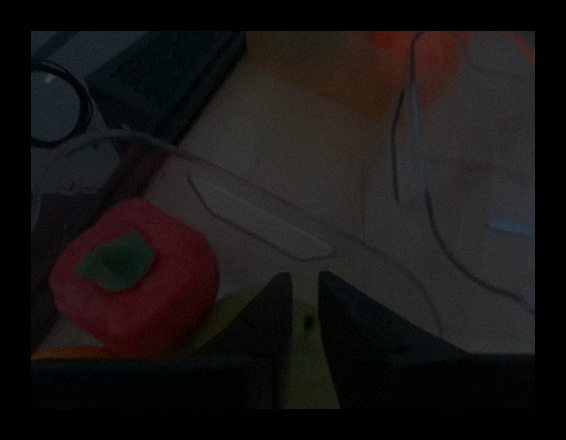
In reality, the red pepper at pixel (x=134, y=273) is 65mm wide.
